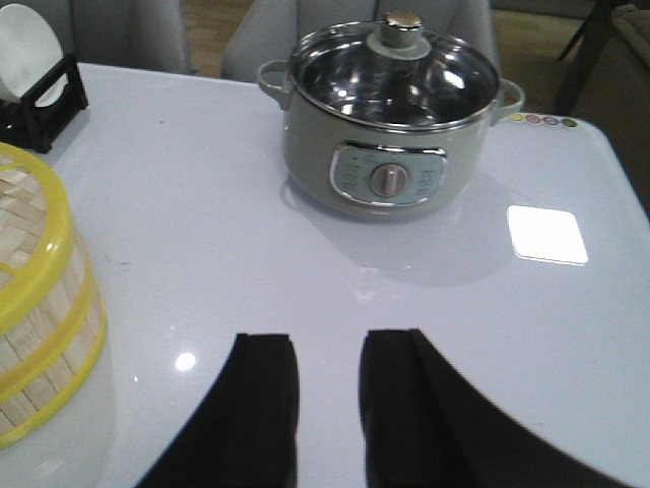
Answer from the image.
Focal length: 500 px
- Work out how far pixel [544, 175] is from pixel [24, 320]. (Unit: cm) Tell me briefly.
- My estimate is 62.5 cm.
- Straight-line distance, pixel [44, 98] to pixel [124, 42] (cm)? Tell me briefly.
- My estimate is 29.0 cm.
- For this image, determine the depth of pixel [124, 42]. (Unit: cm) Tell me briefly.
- Roughly 87.9 cm from the viewpoint.
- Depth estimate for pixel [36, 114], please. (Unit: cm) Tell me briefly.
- Pixel [36, 114] sits about 60.8 cm away.
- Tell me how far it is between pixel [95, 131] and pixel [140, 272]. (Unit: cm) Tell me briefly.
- 26.8 cm
